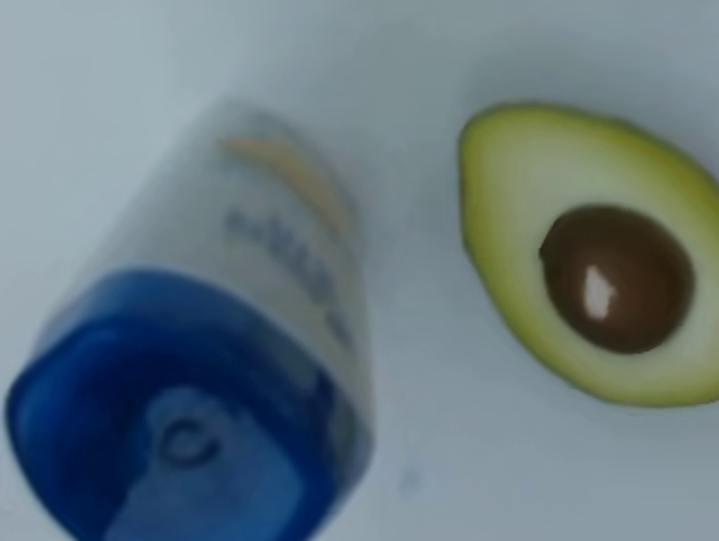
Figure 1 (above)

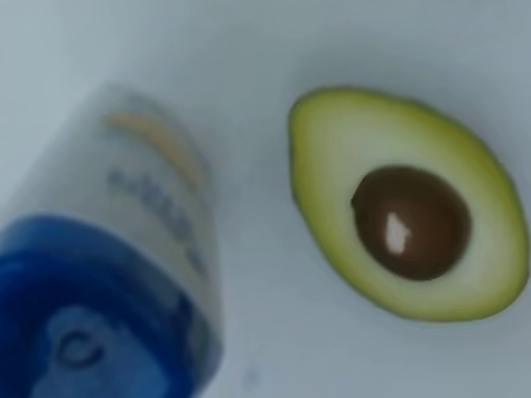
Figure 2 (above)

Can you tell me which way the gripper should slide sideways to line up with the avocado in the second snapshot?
right

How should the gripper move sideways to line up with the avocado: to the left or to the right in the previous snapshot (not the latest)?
right

